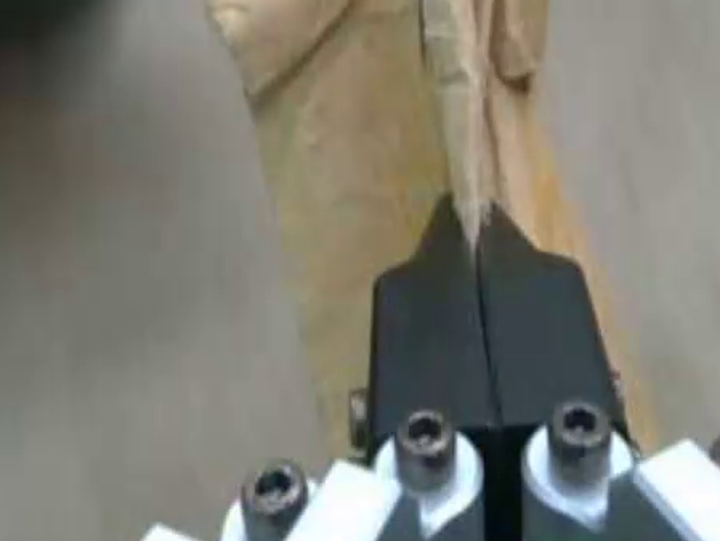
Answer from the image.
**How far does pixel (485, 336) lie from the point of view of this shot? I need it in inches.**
4.3

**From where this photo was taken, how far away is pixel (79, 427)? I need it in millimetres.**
407

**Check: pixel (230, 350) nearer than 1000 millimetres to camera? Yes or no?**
yes

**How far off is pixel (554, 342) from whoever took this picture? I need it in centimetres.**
10.6

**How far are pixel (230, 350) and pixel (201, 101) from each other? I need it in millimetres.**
195

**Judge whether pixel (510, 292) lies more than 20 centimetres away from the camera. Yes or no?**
no

